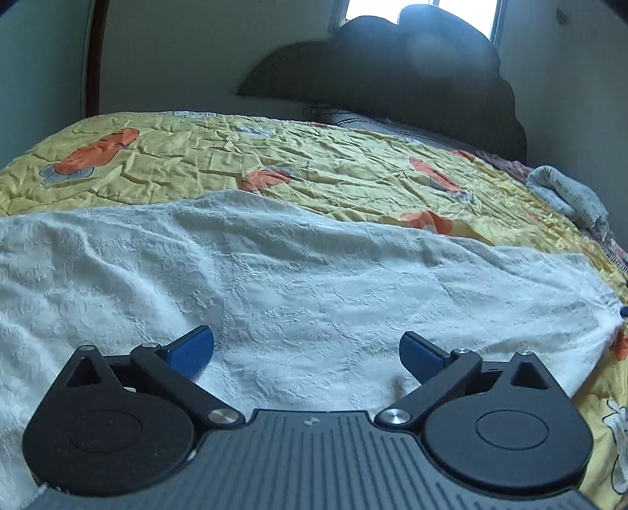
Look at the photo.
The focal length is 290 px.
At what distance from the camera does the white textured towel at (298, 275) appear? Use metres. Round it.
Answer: ~0.20m
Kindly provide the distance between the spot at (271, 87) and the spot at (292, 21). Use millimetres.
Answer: ~363mm
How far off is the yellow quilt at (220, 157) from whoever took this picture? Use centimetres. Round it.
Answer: ~35cm
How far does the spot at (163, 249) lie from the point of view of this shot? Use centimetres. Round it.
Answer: ~17cm
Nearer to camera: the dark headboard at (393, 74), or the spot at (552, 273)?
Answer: The spot at (552, 273)
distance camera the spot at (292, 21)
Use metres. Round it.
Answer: ~1.01m
